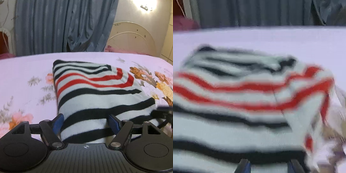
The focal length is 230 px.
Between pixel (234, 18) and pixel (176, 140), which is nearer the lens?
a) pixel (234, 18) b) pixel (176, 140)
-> b) pixel (176, 140)
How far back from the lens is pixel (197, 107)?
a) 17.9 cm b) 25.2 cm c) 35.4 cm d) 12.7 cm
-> b) 25.2 cm
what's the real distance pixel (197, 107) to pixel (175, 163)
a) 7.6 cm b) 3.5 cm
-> a) 7.6 cm
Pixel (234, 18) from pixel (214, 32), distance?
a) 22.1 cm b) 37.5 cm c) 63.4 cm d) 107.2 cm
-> d) 107.2 cm
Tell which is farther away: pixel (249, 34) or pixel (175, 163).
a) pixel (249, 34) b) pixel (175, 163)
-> a) pixel (249, 34)
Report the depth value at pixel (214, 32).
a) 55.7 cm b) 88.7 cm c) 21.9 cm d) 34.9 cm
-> a) 55.7 cm
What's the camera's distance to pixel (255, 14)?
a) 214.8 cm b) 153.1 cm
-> b) 153.1 cm
